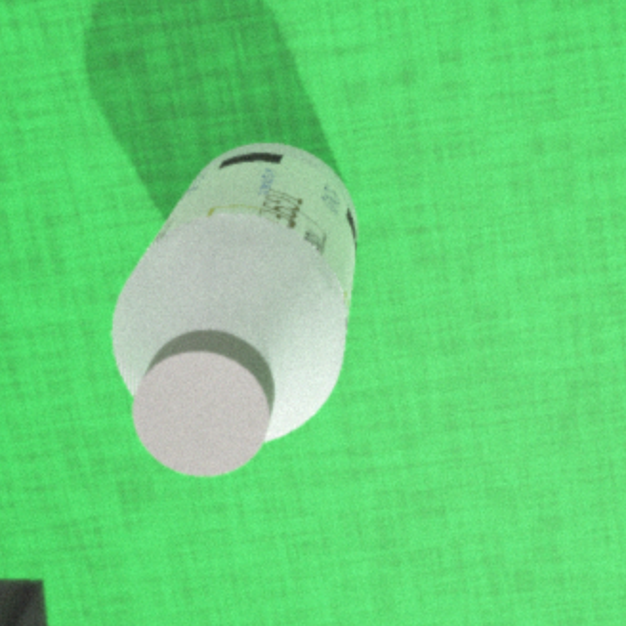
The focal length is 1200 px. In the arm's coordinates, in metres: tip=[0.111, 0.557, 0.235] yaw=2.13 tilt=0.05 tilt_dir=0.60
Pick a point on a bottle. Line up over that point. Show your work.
Bottle: pixel (239, 308)
Where the gripper would land: (408, 116)
Error right in the picture ≈ -0.040 m
Error up in the picture ≈ -0.021 m
Picture right, in the arm's axes = (cos(yaw), sin(yaw)) = (cos(2.13), sin(2.13)) = (-0.531, 0.848)
Picture up, in the arm's axes = (-sin(yaw), cos(yaw)) = (-0.848, -0.531)
Move = error right · picture right + error up · picture up = -0.040 · (-0.531, 0.848) + (-0.021) · (-0.848, -0.531) = (0.039, -0.023) m
New position = tip + move = (0.111, 0.557) + (0.039, -0.023) = (0.150, 0.534) m
Distance to move = √(0.039² + (-0.023)²) = 0.045 m
Already lined up (within 0.02 m)? 0.045 ≥ 0.02, so no
